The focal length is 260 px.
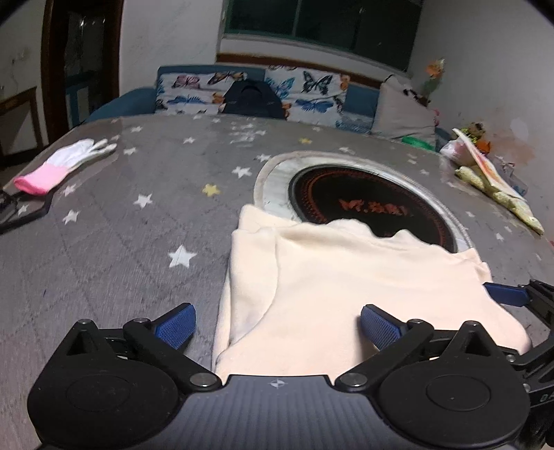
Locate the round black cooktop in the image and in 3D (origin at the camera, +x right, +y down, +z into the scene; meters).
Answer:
[374, 204], at (0.122, -0.047, 0.308)

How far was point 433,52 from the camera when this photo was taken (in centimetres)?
167.2

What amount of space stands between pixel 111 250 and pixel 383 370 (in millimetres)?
211

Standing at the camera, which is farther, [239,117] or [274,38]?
[274,38]

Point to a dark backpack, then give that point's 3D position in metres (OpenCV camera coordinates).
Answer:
(250, 100), at (-0.164, -0.836, 1.351)

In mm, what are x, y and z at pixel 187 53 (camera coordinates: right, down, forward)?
(-654, -1363, 1392)

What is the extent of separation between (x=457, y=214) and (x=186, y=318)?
0.403 meters

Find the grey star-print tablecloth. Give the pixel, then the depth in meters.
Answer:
(121,242), 0.193 meters

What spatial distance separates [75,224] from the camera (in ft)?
0.649

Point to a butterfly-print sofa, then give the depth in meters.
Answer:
(277, 93), 1.514 meters

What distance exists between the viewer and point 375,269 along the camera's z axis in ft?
0.629

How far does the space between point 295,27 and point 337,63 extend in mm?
711

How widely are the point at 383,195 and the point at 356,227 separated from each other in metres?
0.130

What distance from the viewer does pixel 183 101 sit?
1402mm

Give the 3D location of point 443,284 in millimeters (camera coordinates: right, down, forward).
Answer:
(142, 36, 187)

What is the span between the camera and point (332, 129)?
0.531 m

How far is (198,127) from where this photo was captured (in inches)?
16.81

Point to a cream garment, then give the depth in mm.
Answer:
(346, 287), 172 mm

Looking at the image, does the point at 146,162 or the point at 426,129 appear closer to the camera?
the point at 146,162

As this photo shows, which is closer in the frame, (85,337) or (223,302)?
(85,337)

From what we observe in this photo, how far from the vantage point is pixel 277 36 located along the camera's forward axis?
1.603m

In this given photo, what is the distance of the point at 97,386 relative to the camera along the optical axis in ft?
0.153
